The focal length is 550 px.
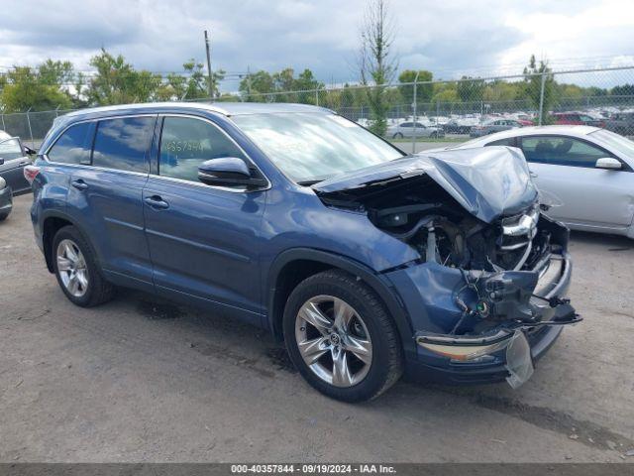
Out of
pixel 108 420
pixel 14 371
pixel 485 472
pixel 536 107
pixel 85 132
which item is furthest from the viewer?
pixel 536 107

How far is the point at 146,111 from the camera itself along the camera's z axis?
4477 millimetres

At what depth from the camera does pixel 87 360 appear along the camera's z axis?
415 cm

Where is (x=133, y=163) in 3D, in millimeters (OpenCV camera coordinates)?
(-1502, -611, 4461)

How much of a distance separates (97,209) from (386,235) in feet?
9.10

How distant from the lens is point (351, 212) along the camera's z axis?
3.23m

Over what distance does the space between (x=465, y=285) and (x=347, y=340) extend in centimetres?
80

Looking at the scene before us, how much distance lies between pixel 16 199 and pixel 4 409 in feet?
34.1

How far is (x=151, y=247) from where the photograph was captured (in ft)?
14.1

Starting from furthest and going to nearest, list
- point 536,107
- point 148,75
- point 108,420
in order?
point 148,75
point 536,107
point 108,420

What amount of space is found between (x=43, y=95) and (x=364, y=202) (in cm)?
4442

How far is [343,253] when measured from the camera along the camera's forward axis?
316cm

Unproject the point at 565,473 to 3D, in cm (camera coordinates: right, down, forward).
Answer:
(125, 119, 275)

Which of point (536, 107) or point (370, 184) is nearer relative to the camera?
point (370, 184)

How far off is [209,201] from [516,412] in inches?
94.8

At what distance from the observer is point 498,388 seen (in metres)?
3.58

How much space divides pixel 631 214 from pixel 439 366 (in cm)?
481

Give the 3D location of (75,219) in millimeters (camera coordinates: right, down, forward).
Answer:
(-2162, -164, 4891)

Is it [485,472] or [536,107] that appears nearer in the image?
[485,472]

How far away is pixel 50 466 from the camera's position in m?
2.94

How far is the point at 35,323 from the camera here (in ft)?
16.2

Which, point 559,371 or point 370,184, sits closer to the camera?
point 370,184

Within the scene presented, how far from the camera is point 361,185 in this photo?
10.4 feet
